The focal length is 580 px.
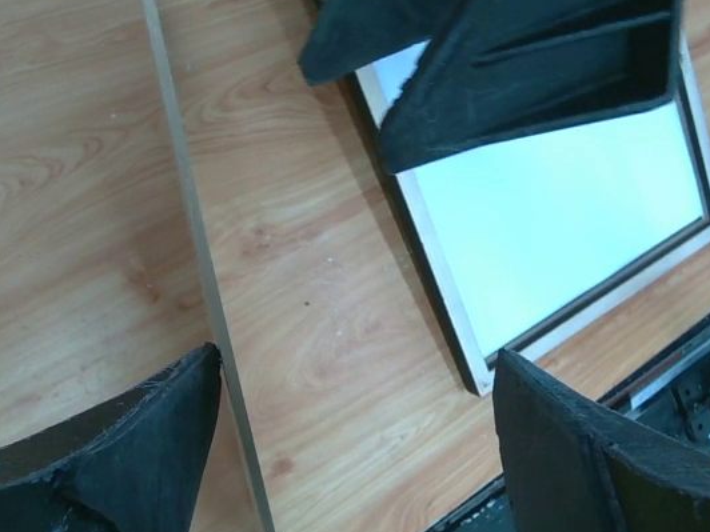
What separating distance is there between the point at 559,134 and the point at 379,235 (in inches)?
7.59

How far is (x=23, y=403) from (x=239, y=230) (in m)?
0.184

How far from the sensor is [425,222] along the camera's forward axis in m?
0.438

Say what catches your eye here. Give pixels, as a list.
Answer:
- panel (204,272)

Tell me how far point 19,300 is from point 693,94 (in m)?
0.604

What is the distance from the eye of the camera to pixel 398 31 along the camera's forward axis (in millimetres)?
242

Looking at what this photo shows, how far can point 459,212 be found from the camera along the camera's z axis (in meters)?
0.472

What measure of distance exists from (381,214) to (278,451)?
0.663ft

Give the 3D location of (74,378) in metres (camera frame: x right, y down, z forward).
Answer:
(-0.189, 0.075, 0.384)

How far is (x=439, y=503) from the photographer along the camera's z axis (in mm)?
475

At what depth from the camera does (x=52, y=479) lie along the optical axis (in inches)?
2.65

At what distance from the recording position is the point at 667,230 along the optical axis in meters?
0.563

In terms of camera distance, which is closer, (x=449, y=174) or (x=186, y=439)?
(x=186, y=439)

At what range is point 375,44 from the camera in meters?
0.242

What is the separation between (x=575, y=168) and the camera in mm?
521

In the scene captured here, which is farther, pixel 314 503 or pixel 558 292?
pixel 558 292

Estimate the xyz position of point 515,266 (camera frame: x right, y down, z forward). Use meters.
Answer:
(0.138, 0.000, 0.496)

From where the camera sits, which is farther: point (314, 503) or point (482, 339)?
point (482, 339)
